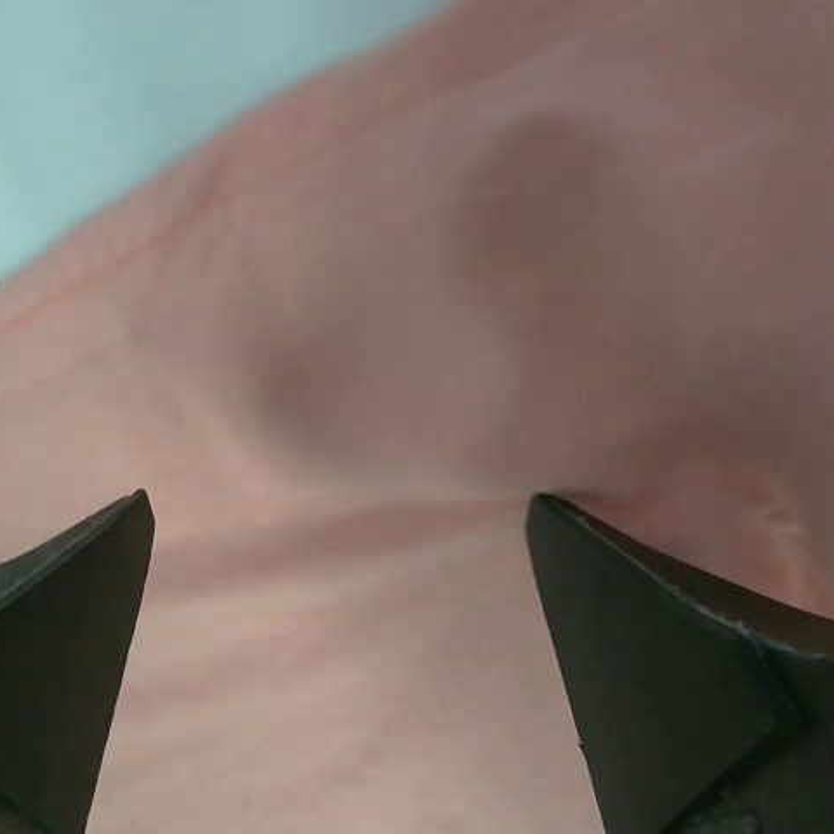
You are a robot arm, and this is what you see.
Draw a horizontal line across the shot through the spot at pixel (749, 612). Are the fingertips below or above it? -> Above
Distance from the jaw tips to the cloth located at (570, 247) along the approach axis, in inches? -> About 1.2 inches
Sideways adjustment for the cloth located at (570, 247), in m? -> 0.045 metres to the right
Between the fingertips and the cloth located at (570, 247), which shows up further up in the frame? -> The cloth located at (570, 247)
